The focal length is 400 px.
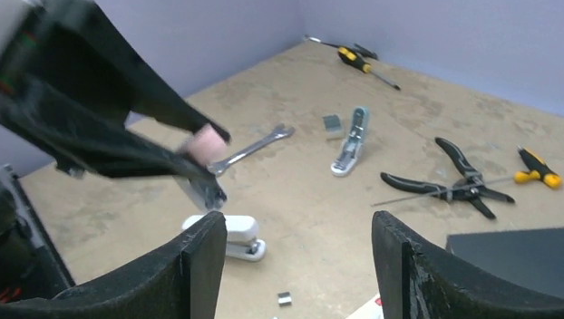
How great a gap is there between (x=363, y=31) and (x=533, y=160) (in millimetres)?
505

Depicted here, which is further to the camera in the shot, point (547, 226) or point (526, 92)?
point (526, 92)

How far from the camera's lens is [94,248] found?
541mm

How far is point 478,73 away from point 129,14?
66.7 cm

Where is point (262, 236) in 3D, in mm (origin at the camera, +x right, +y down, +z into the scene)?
(-25, 100, 512)

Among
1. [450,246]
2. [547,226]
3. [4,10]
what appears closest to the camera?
[4,10]

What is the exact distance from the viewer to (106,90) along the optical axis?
0.256 m

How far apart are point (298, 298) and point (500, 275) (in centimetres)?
21.0

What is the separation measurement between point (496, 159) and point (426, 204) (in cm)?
14.2

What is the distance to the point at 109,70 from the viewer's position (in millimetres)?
239

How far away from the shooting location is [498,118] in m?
0.638

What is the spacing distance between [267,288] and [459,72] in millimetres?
574

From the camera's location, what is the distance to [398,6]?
0.800m

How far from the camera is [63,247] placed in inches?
21.78

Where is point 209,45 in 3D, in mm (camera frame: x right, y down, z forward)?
(-161, -252, 898)

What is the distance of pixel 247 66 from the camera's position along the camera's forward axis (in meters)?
0.988

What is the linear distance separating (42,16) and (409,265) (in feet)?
0.705

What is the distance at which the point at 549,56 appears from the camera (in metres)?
0.621

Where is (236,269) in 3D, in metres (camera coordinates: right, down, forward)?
(-0.055, 0.134, 0.478)

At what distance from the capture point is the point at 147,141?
0.801 ft

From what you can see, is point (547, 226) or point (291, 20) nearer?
point (547, 226)

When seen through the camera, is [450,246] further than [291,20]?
No

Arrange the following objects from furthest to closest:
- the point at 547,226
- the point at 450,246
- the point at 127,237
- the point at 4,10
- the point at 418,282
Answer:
the point at 127,237 → the point at 547,226 → the point at 450,246 → the point at 4,10 → the point at 418,282
